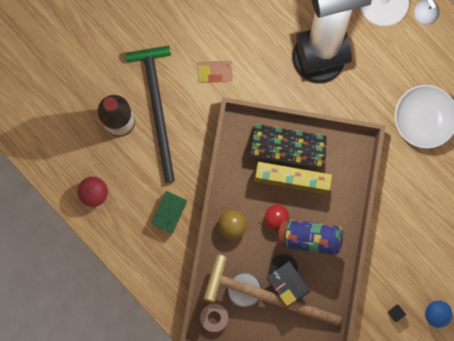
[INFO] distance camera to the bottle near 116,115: 2.54 metres
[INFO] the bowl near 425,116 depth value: 2.79 metres
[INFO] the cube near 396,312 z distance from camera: 2.72 metres
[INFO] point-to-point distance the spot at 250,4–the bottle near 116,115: 0.50 metres
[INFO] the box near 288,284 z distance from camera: 2.68 metres
